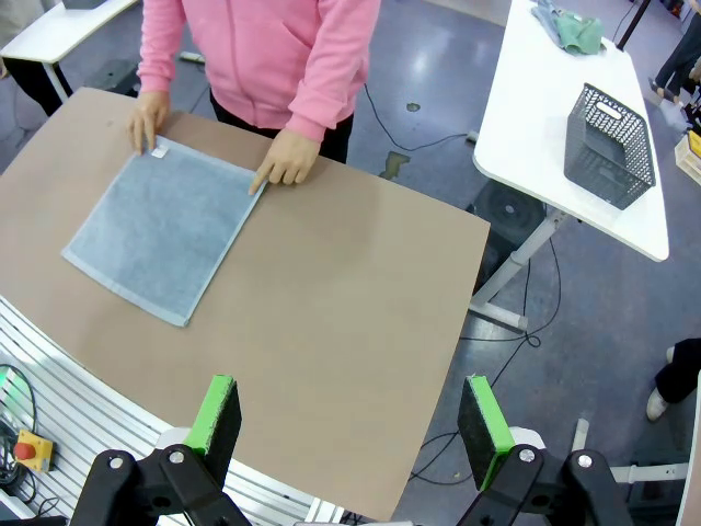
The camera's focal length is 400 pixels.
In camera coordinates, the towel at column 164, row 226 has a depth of 717 millimetres.
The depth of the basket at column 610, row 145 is 942 millimetres.
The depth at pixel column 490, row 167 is 854 millimetres.
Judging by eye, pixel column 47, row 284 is 643 millimetres from the camera.
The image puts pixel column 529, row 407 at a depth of 1484 millimetres.
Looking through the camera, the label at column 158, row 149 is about 800 millimetres away.
